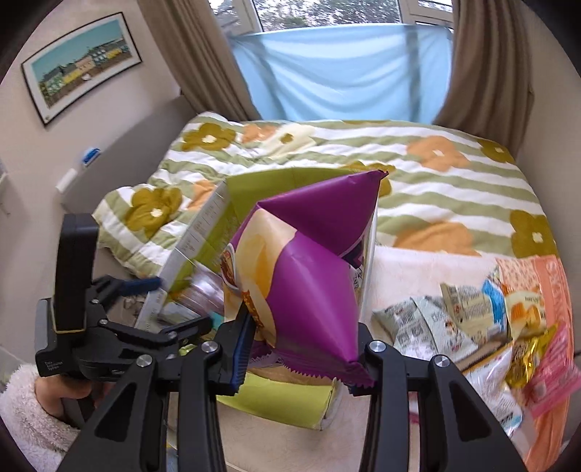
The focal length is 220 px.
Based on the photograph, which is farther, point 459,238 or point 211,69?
point 211,69

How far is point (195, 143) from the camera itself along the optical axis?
987 mm

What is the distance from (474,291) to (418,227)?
1.255ft

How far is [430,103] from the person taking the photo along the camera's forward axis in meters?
0.921

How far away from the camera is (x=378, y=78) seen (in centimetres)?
92.6

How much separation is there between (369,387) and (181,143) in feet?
4.105

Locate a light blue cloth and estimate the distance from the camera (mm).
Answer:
(341,73), 974 mm

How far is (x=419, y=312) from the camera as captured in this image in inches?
8.42

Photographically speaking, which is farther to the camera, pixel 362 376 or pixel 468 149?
pixel 468 149

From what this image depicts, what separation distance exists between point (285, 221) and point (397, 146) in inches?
35.82

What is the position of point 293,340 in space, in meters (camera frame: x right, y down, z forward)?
(0.001, 0.035, 0.079)

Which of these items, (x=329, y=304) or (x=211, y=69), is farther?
(x=211, y=69)

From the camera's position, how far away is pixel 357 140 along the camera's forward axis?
0.864m

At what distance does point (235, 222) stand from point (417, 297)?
0.315 metres

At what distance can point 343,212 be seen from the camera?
97 millimetres

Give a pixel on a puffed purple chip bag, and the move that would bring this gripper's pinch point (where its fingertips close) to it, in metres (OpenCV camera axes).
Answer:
(309, 276), offset (0.005, -0.026, -0.050)

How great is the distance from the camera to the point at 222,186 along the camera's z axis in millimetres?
357

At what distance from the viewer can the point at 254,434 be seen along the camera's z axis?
0.727ft

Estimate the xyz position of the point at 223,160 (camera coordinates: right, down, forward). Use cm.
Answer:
(-31.7, -40.8, 95.6)
